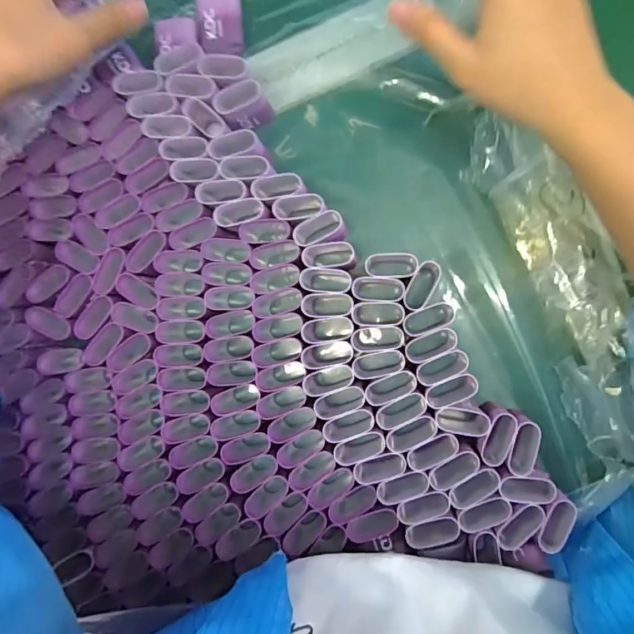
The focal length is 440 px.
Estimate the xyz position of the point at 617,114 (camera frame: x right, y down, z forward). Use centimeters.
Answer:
(16.2, -10.9, 21.7)

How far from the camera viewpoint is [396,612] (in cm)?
22.6

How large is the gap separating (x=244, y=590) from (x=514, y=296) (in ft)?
0.80

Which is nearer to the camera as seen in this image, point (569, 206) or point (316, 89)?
point (569, 206)

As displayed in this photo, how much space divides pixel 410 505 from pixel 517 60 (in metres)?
0.28

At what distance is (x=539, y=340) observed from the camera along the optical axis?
0.981ft

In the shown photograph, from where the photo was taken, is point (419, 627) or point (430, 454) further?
point (430, 454)

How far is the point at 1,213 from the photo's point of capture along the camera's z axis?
333 millimetres

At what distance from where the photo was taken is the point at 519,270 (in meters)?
0.30

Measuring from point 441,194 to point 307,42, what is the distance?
16.3cm

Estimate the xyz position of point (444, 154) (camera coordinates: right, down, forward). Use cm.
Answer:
(9.3, -11.9, 30.5)

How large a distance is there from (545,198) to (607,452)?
0.18 meters

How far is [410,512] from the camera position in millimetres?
303

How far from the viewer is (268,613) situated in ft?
0.69

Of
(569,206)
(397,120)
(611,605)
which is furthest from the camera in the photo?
(397,120)

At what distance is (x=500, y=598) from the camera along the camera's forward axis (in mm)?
231

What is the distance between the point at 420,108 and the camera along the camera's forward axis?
30.9 cm

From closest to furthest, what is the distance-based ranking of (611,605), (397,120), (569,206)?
(611,605)
(569,206)
(397,120)

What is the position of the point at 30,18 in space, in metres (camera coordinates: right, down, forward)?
(-0.165, -0.175, 0.261)

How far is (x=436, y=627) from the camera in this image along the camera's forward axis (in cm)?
21.7

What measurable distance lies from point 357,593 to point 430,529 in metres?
0.07

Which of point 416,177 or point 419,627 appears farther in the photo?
point 416,177

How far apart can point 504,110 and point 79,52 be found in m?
0.26
